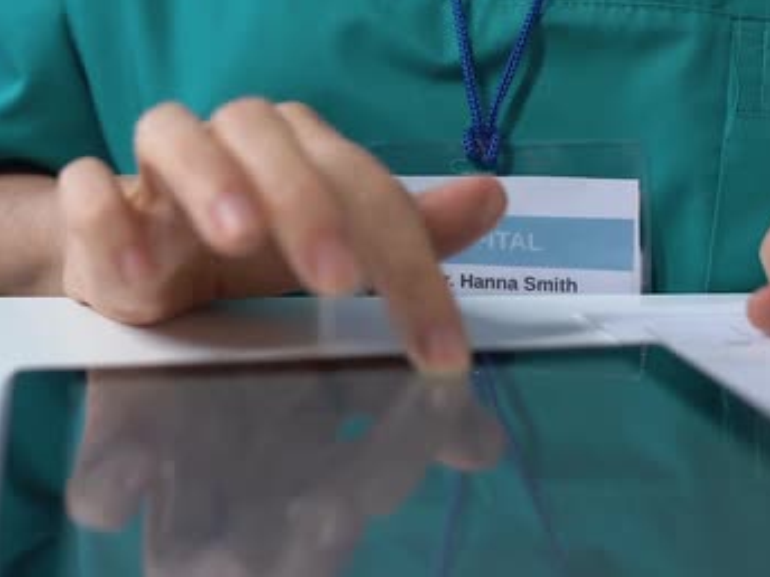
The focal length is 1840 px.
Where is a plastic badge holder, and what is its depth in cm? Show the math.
Location: (536, 166)
Endpoints: (372, 144), (648, 188)
Apparent size = √((648 − 372)² + (188 − 144)²) = 279 px
Real size ≈ 10.5 cm
Depth = focal length × real size / apparent size = 1840 × 10.5 / 279 = 69.2 cm
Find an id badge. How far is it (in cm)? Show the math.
Location: (547, 218)
Endpoints: (372, 150), (645, 238)
Apparent size = √((645 − 372)² + (238 − 150)²) = 287 px
Real size ≈ 10.5 cm
Depth = focal length × real size / apparent size = 1840 × 10.5 / 287 = 67.3 cm
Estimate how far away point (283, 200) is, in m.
0.502
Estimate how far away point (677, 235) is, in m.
0.699
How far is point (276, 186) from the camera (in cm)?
50.6
